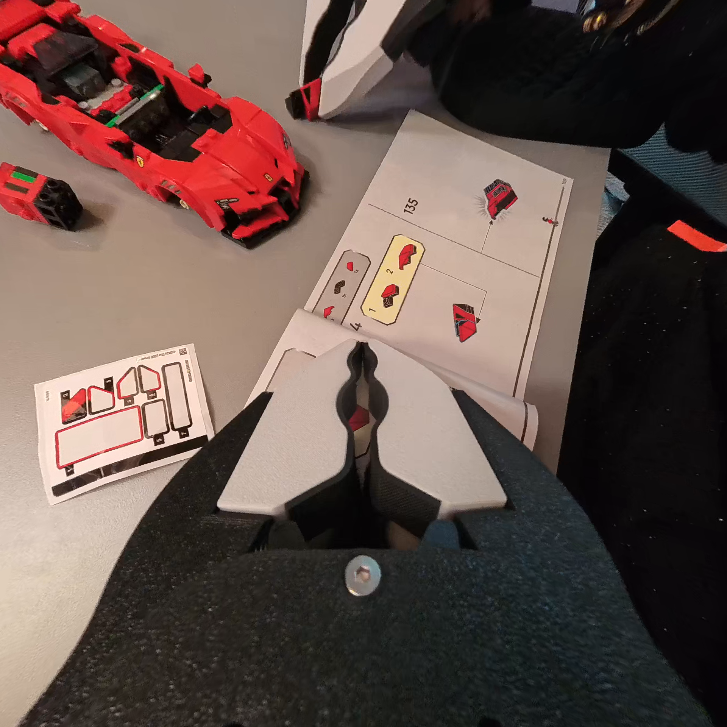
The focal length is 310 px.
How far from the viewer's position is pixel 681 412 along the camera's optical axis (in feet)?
0.533

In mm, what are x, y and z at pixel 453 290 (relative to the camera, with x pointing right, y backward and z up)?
(52, -177, 42)

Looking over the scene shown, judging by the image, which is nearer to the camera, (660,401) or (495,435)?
(495,435)

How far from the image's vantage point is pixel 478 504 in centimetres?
6.4

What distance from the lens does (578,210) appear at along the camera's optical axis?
210 mm

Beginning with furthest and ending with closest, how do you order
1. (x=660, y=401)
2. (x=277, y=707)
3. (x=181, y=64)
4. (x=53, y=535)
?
(x=181, y=64) → (x=660, y=401) → (x=53, y=535) → (x=277, y=707)

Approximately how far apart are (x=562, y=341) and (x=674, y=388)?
6.3 cm

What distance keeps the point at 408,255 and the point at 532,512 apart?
15.1 centimetres

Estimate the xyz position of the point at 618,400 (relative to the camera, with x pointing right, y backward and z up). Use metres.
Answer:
(0.142, -0.169, -0.021)

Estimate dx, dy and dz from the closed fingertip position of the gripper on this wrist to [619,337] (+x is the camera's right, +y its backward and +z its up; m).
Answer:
(0.153, -0.038, 0.007)

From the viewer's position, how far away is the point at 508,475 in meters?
0.070

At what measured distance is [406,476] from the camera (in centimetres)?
7.0

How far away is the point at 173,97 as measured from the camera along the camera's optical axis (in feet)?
0.572

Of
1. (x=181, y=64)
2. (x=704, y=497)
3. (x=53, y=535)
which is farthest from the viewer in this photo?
(x=181, y=64)

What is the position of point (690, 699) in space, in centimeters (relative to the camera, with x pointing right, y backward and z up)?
(4.4, -4.1, -4.5)

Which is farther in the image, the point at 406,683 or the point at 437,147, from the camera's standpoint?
the point at 437,147

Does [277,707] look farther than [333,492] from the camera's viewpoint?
No

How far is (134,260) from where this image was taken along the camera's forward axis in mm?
158

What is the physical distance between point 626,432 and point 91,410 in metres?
0.261

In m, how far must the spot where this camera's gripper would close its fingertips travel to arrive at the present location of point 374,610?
0.109

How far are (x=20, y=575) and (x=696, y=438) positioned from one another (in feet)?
0.999

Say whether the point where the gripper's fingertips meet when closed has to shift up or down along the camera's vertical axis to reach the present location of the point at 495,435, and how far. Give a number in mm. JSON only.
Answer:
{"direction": "down", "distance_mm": 27}

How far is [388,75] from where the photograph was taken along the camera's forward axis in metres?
0.227

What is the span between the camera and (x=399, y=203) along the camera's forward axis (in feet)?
0.629

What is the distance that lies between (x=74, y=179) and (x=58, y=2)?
88 mm

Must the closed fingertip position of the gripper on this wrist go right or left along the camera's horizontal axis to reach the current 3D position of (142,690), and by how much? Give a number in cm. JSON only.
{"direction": "left", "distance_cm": 2.8}

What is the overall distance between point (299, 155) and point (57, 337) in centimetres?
16.5
